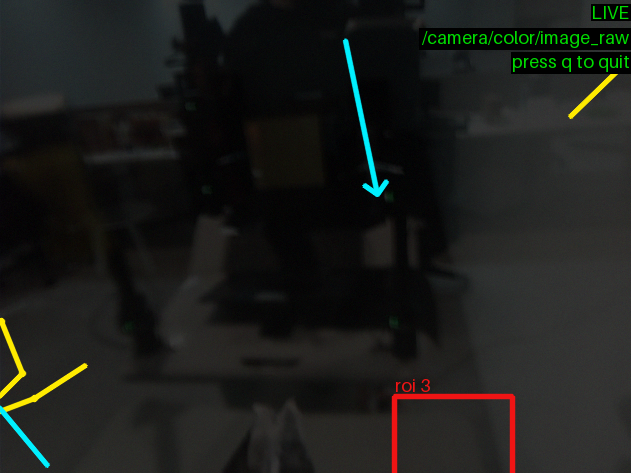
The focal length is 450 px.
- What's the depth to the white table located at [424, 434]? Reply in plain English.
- About 83.1 centimetres from the camera.
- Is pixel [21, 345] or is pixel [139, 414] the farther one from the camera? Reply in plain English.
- Pixel [21, 345], I'd say.
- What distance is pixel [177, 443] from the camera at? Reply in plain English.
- 85.9 centimetres or so.
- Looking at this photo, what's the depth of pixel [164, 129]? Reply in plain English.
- Estimated at 384.2 centimetres.
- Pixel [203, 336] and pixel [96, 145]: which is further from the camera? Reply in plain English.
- That would be pixel [96, 145].
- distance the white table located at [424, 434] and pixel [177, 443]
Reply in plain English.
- Around 46.7 centimetres, point to point.
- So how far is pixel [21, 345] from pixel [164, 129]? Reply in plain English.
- 203.9 centimetres
